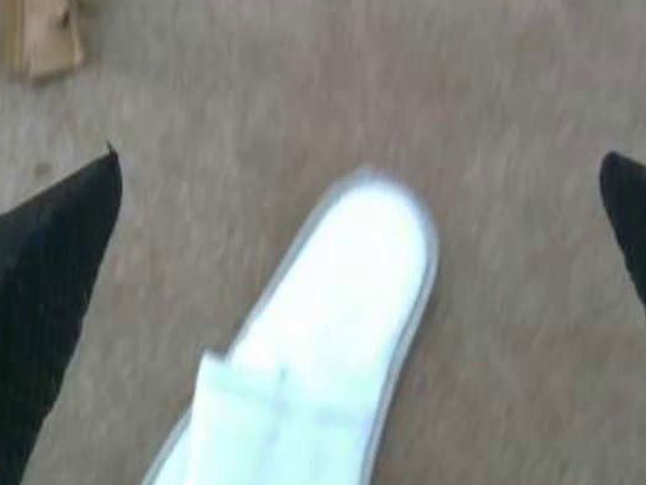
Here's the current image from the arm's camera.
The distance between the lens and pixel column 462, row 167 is 0.438m.
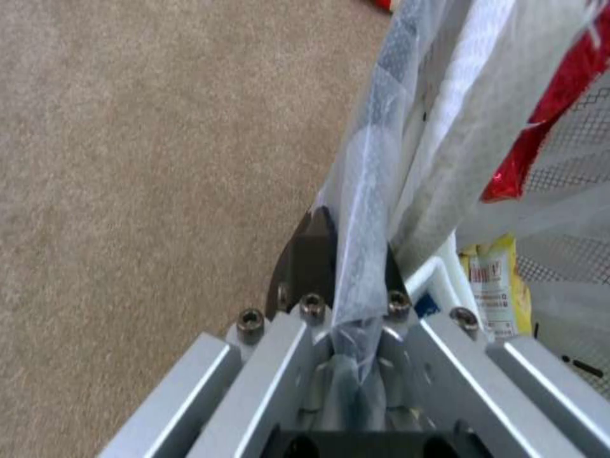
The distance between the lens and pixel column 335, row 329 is 0.095m.
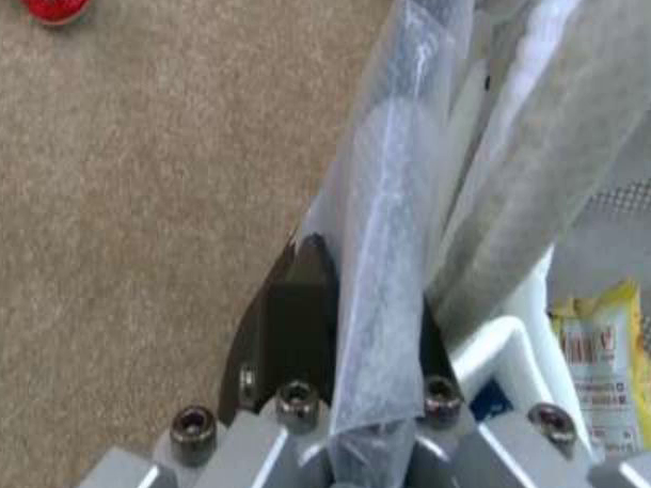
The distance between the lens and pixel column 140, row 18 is 0.426m.
